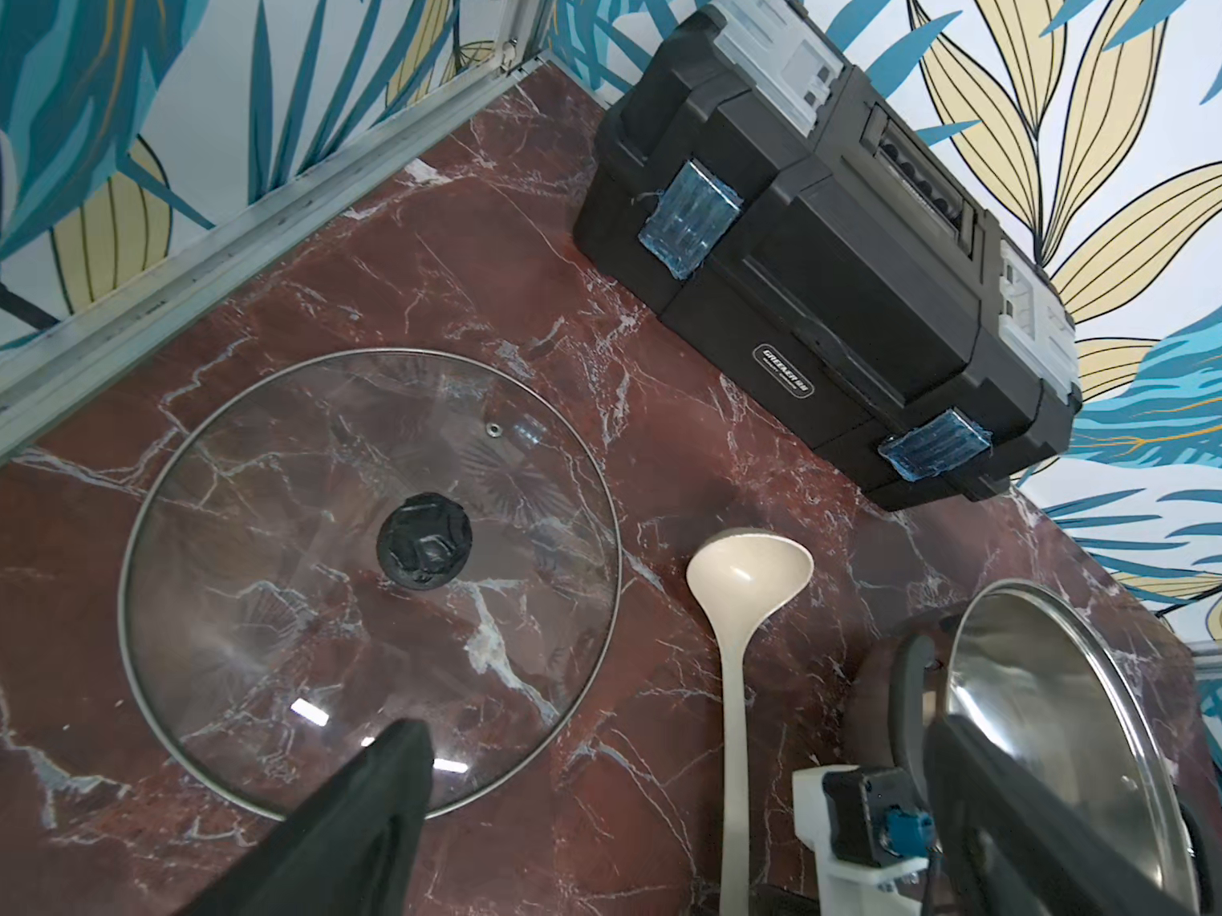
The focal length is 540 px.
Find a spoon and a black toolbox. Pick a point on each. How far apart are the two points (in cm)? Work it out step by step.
Spoon: at (751, 566), depth ≈ 37.4 cm
Black toolbox: at (777, 216), depth ≈ 35.1 cm
Gap in the image plane ≈ 22.0 cm
Depth gap = 37.4 - 35.1 = 2.3 cm
Distance = √(gap in the image plane² + depth gap²) = √(22.0² + 2.3²) = 22.1 cm
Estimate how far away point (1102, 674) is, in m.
0.429
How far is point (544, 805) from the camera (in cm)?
29.5
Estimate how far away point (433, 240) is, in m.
0.386
